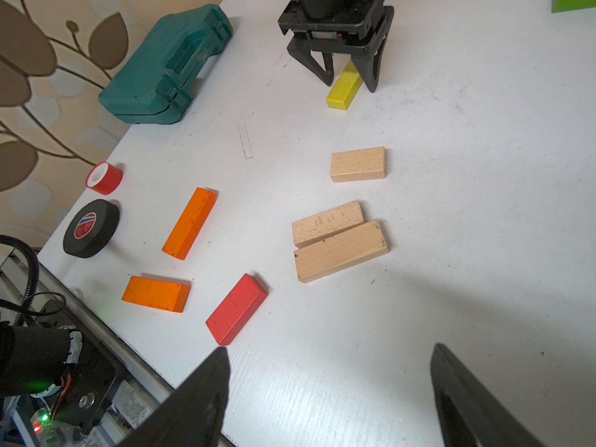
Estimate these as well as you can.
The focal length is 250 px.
> Estimate depth: the spot at (393, 122). Use a full sentence.
From where the picture was taken, the spot at (393, 122) is about 291 mm away.
> Distance of the spot at (232, 369) from the lens? Use a full sentence.
Along the camera's viewing axis, the spot at (232, 369) is 252 mm out.
> How far into the scene is the spot at (494, 218), counting from the camera? Use a full sentence.
The spot at (494, 218) is at a depth of 204 mm.
> Distance of the spot at (573, 355) from the lens? Use a full sentence.
The photo places the spot at (573, 355) at a depth of 153 mm.
> Please compare the spot at (33, 379) and the spot at (562, 347) and say which is nearer to the camera. Use a full sentence.
Of the spot at (562, 347) and the spot at (33, 379), the one nearer the lens is the spot at (562, 347).
> how far away is the spot at (390, 373) from the camera in this shot
Use a full sentence.
The depth of the spot at (390, 373) is 194 mm.
